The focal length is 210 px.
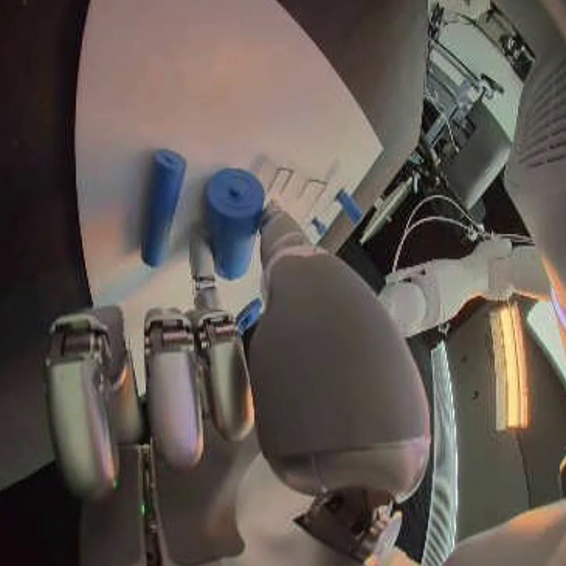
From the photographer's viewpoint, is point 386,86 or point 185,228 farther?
point 386,86

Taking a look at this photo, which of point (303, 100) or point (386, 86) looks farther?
point (386, 86)

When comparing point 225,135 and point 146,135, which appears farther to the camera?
point 225,135

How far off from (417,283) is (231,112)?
411 mm

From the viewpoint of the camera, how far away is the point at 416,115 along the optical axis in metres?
0.33

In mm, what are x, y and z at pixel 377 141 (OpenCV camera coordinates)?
(139, -160, 262)

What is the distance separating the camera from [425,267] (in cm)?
38.0

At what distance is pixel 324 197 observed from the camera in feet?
0.81

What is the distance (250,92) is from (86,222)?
0.297ft

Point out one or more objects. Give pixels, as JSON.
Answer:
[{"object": "upright blue cylinder", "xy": [231, 214]}]

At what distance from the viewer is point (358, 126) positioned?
0.614 feet

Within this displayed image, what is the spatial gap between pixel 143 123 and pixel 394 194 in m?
1.90

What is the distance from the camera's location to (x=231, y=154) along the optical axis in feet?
0.34

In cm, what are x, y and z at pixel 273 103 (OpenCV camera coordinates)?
(-0.3, -7.9, 9.9)

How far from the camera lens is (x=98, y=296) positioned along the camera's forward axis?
0.305ft

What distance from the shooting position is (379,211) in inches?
66.23

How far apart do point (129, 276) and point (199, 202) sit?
0.06 meters

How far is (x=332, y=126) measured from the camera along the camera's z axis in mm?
154
